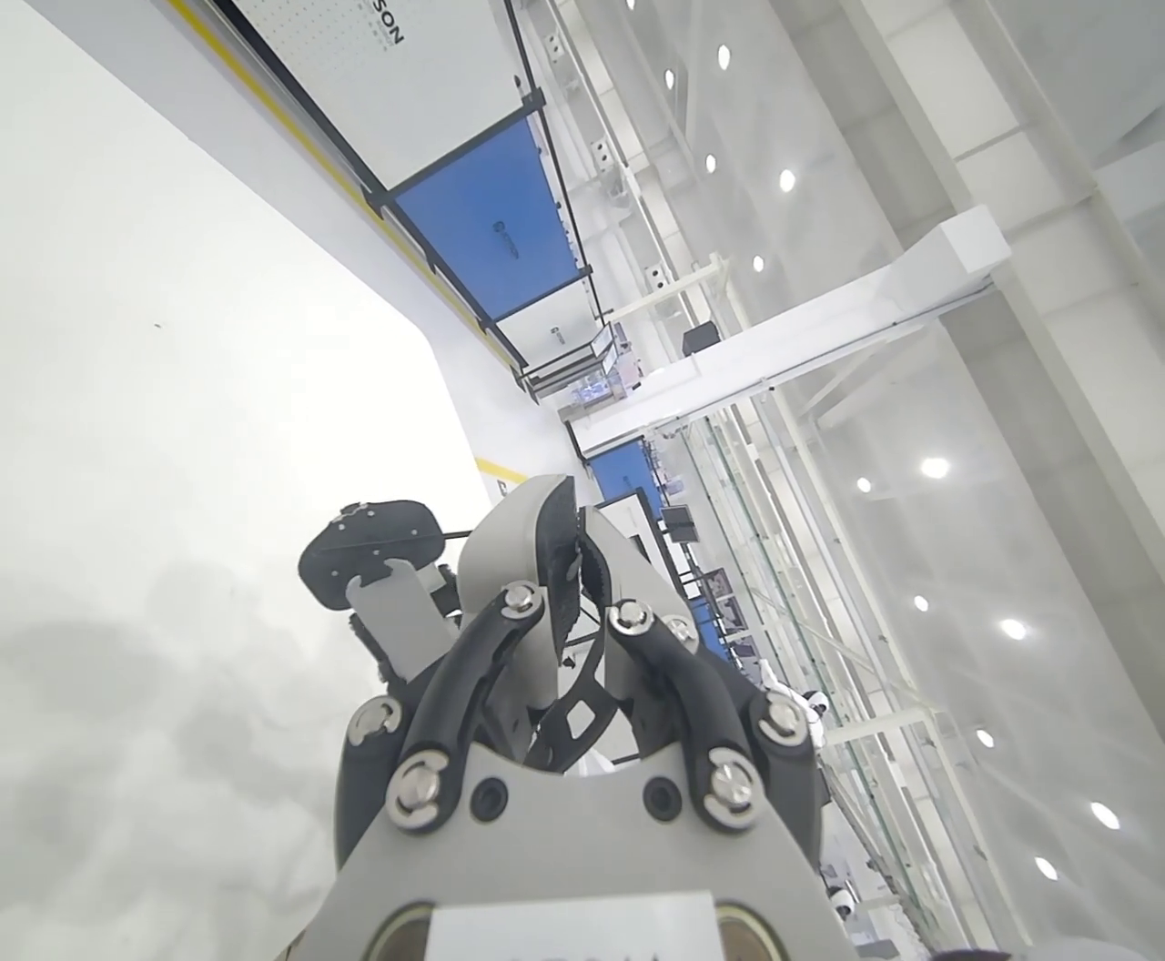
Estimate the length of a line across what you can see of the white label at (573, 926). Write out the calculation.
Physical span ≈ 3.3 cm
Edge pixels: (430, 926), (716, 926)
Span in pixels = 716 - 430 = 286 px
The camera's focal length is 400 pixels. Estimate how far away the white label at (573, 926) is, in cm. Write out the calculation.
Depth = focal length · physical span / span in pixels = 400 · 3.3 / 286 = 4.6 cm
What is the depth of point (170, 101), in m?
1.064
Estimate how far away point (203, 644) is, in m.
0.216
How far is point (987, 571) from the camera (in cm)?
286.6
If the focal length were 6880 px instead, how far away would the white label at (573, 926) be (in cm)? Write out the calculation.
Depth = focal length · physical span / span in pixels = 6880 · 3.3 / 286 = 79.4 cm
